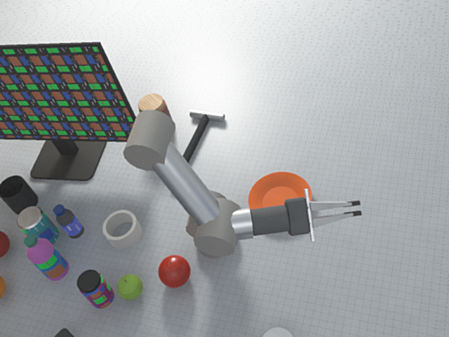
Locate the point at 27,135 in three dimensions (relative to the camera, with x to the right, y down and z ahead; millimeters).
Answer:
(-599, -99, 1662)

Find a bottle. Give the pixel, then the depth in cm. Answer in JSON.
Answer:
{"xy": [46, 258], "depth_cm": 138.3}

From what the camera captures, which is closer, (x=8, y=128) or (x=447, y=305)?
(x=447, y=305)

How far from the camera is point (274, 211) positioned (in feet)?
3.81

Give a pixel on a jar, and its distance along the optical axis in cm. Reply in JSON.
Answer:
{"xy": [95, 288], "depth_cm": 131.3}

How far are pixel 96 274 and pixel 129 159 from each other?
0.35 m

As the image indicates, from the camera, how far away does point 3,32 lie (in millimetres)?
2240

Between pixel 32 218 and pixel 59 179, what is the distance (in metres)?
0.23

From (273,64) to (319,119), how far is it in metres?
0.29

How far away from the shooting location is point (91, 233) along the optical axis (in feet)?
5.03

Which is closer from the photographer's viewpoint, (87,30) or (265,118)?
(265,118)

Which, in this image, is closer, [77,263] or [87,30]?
[77,263]

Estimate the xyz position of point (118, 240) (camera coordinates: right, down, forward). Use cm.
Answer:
(-28.1, 19.0, 144.7)

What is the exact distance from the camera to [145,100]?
1627 mm

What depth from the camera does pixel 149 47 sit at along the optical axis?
199.0 centimetres

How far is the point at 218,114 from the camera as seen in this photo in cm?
167.9

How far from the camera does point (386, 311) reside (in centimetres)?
123.7

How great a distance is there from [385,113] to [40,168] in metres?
1.06

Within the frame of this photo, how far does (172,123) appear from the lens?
1150 mm
